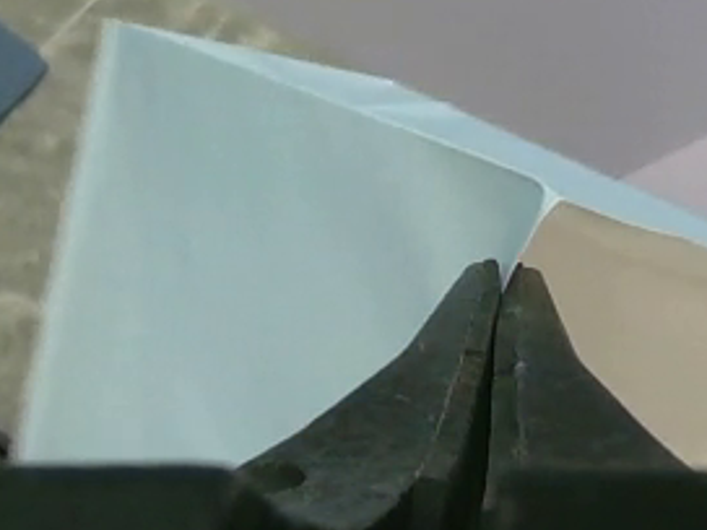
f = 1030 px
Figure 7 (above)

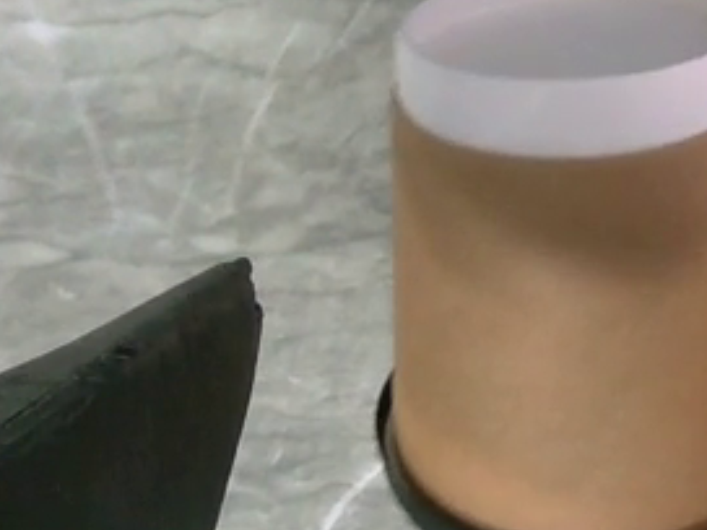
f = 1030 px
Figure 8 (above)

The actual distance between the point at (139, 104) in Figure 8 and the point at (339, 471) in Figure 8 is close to 12.6 centimeters.
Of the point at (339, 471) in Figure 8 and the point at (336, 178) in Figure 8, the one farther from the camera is the point at (339, 471) in Figure 8.
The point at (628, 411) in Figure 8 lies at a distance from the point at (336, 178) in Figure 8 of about 9.1 centimeters.
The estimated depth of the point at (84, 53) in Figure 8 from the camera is 20.7 centimeters.
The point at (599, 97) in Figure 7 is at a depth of 65.3 centimeters.
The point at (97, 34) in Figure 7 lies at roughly 63.4 centimeters from the camera.
